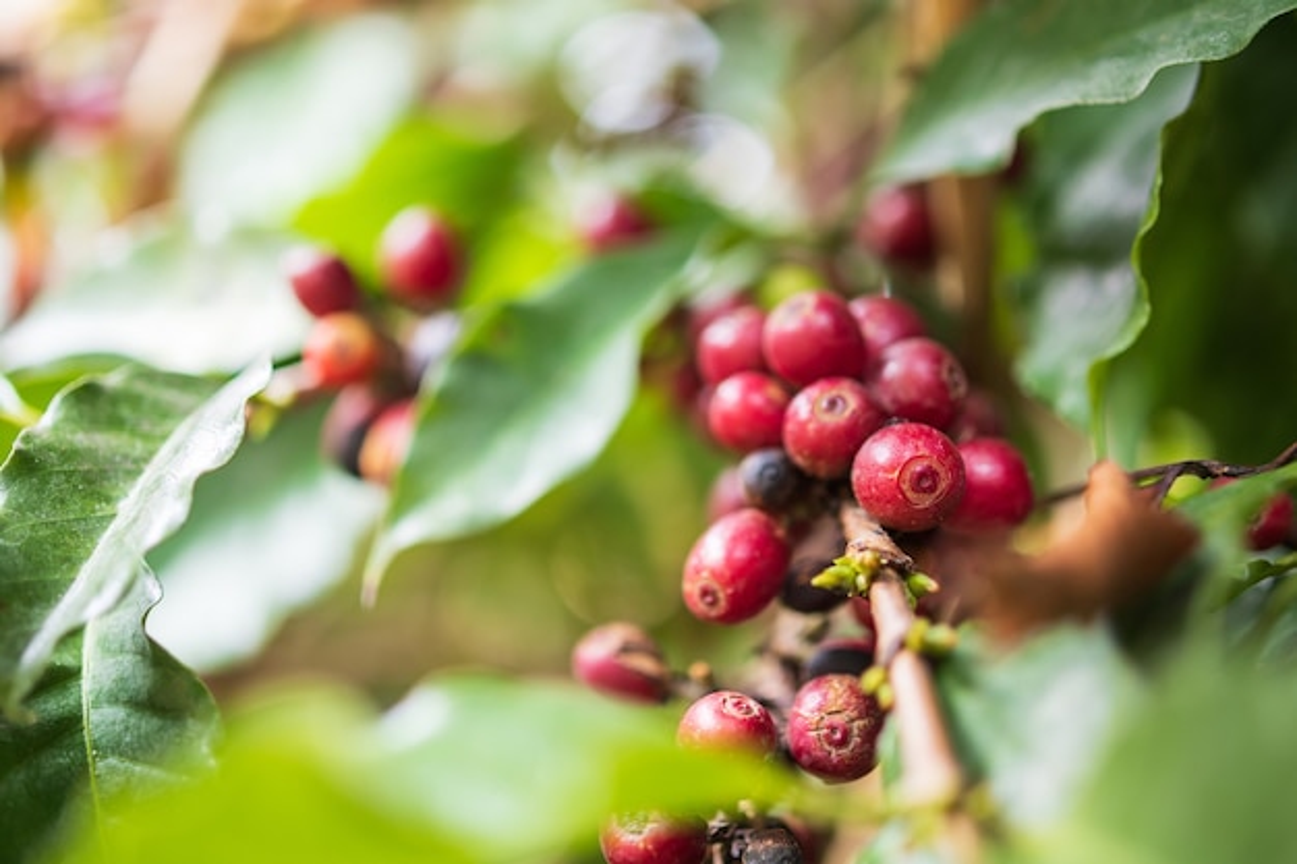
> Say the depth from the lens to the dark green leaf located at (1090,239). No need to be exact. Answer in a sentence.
The camera is 26 centimeters from the dark green leaf located at (1090,239).
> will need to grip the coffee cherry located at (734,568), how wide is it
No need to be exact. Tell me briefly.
The coffee cherry located at (734,568): about 1 centimeter.
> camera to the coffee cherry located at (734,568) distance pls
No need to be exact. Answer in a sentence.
The depth is 21 centimeters.
